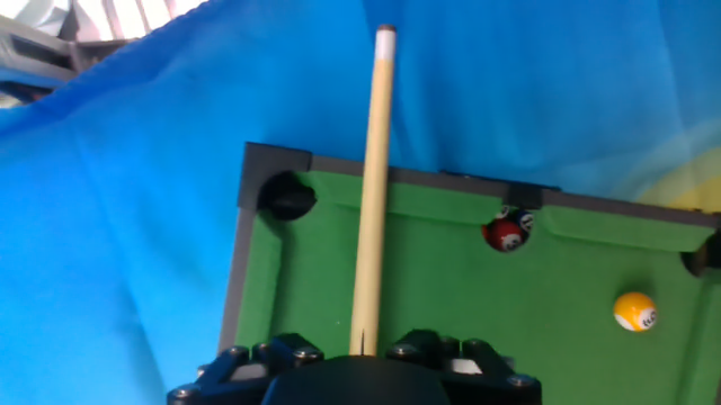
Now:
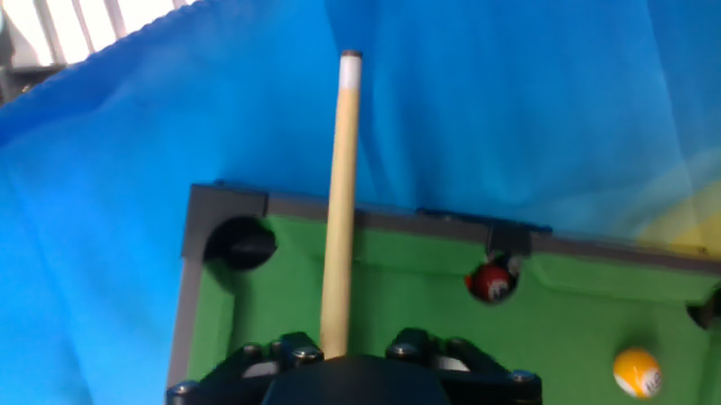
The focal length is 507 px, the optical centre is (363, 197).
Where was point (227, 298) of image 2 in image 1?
[276, 242]
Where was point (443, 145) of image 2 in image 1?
[461, 114]
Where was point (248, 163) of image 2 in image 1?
[287, 130]
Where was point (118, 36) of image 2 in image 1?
[172, 16]
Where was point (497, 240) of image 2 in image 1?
[513, 194]
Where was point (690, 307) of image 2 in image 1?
[683, 255]
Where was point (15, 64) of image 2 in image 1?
[79, 39]
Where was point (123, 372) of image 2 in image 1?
[177, 316]
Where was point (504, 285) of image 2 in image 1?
[517, 238]
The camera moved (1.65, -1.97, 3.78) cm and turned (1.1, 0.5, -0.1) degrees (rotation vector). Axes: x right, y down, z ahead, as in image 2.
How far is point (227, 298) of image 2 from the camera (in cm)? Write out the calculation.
Same point in image 1: (276, 242)
Lens distortion: small
Corrected for the turn = (276, 242) rotated by (-1.1, -0.5, 0.1) degrees = (271, 252)
Disparity in y = 252 - 298 = -46 px
Pixels from centre = 252 - 197 = 55 px
Depth = (focal length · move down - pixels from centre · move ahead) / disparity = (507 · (-1.97) - 55 · 3.78) / (-46) = (-998.79 - 207.9) / (-46) = -1206.69 / (-46) = 26.2 cm
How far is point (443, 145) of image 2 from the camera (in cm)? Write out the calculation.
Same point in image 1: (461, 114)
Lens distortion: small
Corrected for the turn = (461, 114) rotated by (-1.1, -0.5, 0.1) degrees = (456, 124)
Disparity in y = 124 - 145 = -21 px
Pixels from centre = 124 - 197 = -73 px
Depth = (focal length · move down - pixels from centre · move ahead) / disparity = (507 · (-1.97) - (-73) · 3.78) / (-21) = (-998.79 - (-275.94)) / (-21) = -722.85 / (-21) = 34.4 cm
